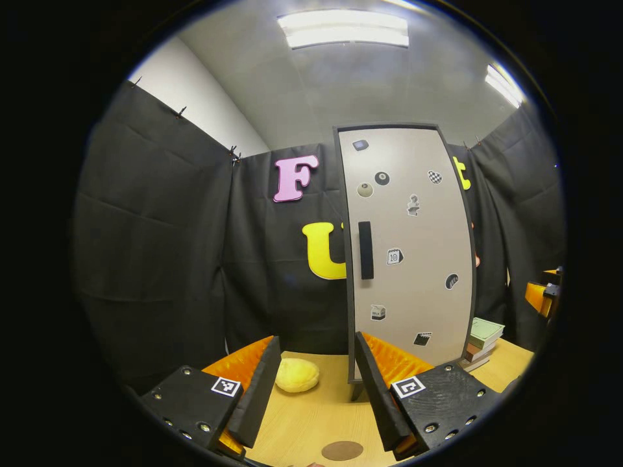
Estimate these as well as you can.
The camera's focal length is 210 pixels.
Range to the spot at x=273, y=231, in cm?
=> Looks like 113.0 cm.
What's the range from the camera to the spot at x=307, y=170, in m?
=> Maybe 1.203 m.
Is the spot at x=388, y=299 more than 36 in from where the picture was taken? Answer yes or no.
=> no
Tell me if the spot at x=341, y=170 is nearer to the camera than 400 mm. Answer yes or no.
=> no
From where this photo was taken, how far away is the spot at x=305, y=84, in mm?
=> Approximately 1774 mm.
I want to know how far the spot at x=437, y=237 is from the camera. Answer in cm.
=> 47.1 cm from the camera.
